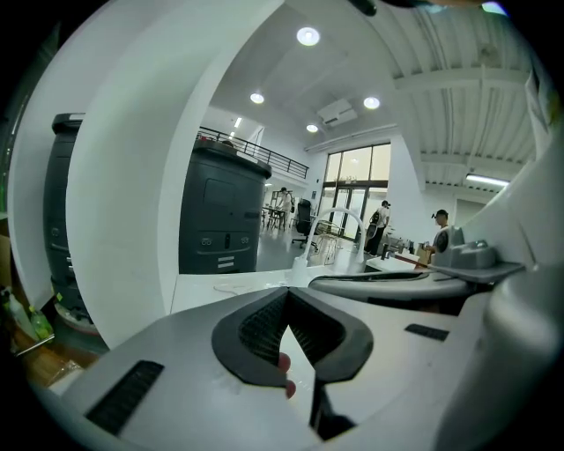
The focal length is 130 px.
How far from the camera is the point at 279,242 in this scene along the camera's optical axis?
299.3cm

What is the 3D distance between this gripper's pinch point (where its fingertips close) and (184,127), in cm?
31.3

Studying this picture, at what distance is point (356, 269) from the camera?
7.761ft

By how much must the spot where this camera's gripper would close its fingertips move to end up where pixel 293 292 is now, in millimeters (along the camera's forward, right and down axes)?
(-15, 0, 0)

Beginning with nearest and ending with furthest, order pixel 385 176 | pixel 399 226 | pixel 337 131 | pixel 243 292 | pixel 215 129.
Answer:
1. pixel 243 292
2. pixel 399 226
3. pixel 385 176
4. pixel 215 129
5. pixel 337 131

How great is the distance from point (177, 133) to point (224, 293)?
42.4cm

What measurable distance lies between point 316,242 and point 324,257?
61.2 cm

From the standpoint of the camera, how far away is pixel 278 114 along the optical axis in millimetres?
4537

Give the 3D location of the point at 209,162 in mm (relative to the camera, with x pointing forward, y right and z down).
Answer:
(537, -343, -283)

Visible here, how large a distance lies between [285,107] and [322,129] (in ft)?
6.36

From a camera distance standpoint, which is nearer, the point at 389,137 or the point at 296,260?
the point at 296,260

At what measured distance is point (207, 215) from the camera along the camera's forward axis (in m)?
0.58

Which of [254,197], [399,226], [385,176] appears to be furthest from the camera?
[385,176]

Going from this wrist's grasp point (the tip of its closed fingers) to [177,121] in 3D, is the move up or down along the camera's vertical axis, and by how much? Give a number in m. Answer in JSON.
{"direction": "up", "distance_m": 0.216}

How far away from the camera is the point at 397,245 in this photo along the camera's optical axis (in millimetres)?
3019

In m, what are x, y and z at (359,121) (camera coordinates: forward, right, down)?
(3.883, 2.908, -3.904)

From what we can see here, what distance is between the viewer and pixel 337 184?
17.827 ft

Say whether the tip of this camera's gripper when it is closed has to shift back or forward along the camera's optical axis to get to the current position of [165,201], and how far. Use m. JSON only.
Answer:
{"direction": "forward", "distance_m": 0.078}

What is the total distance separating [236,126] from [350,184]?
16.730ft

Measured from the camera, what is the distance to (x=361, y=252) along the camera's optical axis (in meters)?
0.43

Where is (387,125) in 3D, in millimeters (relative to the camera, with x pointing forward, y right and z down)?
(3112, 3441, -3258)

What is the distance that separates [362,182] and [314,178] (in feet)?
7.77

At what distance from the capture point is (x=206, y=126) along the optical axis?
3.96 metres

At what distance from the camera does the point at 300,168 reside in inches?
239.22

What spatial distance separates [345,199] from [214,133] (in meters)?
5.80

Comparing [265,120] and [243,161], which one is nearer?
[243,161]

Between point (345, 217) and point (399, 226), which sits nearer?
point (399, 226)
